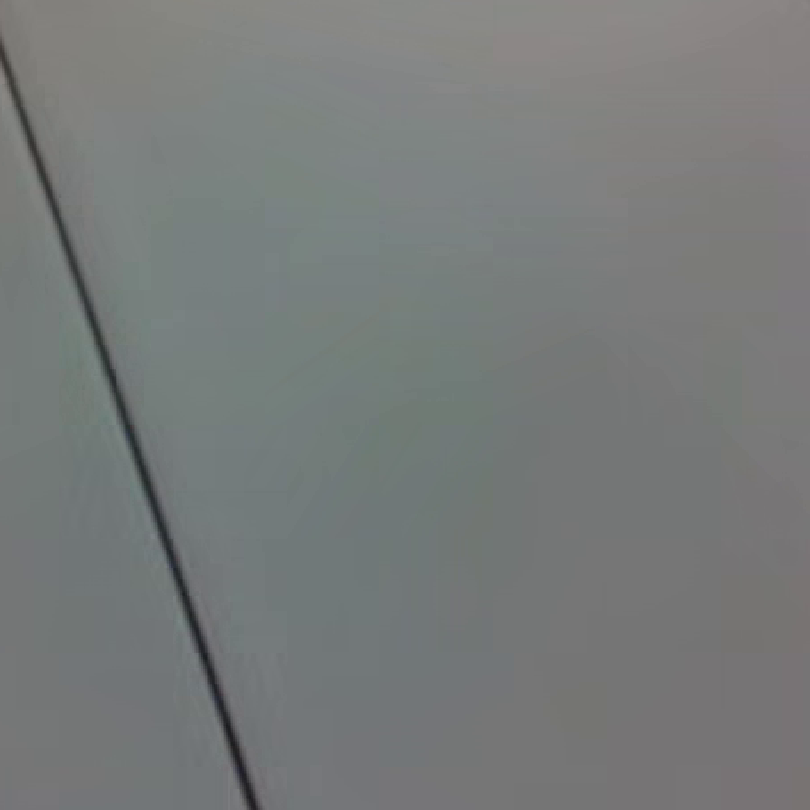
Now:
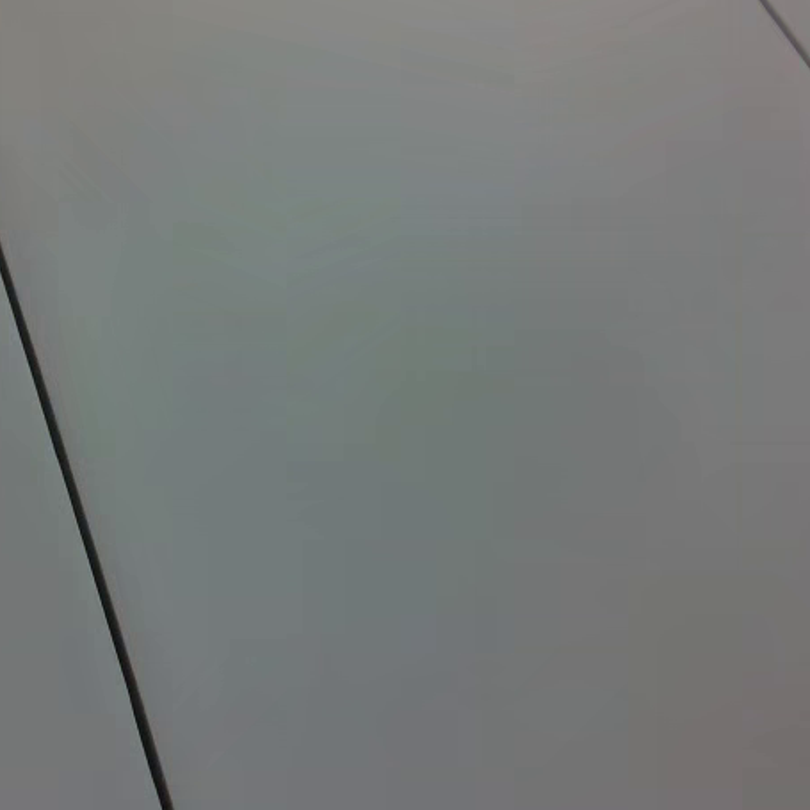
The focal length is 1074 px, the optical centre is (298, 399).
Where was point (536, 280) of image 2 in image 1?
[614, 308]
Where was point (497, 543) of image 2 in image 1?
[589, 575]
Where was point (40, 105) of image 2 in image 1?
[118, 156]
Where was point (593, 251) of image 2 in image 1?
[671, 277]
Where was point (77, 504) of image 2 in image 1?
[170, 545]
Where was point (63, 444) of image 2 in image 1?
[154, 486]
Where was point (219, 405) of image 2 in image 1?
[305, 442]
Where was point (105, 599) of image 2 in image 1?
[202, 638]
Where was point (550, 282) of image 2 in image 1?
[629, 309]
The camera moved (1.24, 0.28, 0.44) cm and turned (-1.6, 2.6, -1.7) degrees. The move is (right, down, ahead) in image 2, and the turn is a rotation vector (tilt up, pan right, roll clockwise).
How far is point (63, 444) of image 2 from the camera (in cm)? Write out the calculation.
Match in image 1: (154, 486)
Lens distortion: small
Without the rotation = (154, 486) rotated by (1.6, -2.6, 1.7) degrees = (102, 451)
Disparity in x = 102 - 63 = 39 px
Pixels from centre = 102 - 298 = -196 px
Depth = (focal length * move right - pixels from centre * move ahead) / disparity = (1074 * 1.24 - (-196) * 0.44) / 39 = (1331.76 - (-86.24)) / 39 = 1418 / 39 = 36.4 cm
